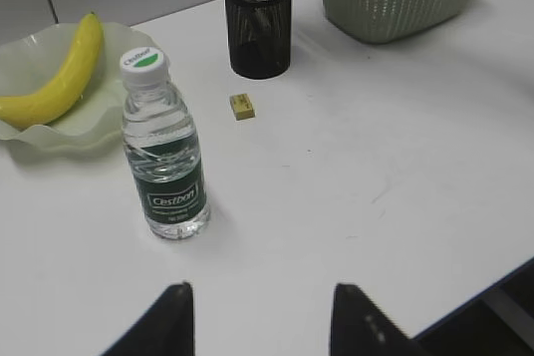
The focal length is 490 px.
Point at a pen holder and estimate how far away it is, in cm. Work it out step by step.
Position in the image: (260, 25)
Opposite edges: (227, 23), (290, 23)
Span in the image = 290 − 227 = 63 px
Physical span ≈ 7.3 cm
Depth = focal length × physical span ÷ span in the image = 490 × 7.3 ÷ 63 = 56.8 cm
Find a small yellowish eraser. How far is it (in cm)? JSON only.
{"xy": [240, 101], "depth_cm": 55.9}
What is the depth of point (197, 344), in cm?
37.2
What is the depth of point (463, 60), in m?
0.610
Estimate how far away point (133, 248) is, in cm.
43.6
